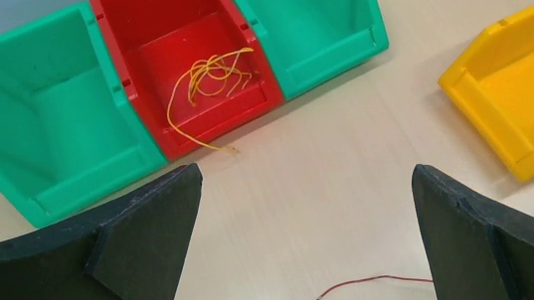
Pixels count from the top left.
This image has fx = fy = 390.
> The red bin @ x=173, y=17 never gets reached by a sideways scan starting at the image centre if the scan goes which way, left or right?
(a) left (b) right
b
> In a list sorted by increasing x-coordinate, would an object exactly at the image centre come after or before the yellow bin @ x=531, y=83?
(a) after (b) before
b
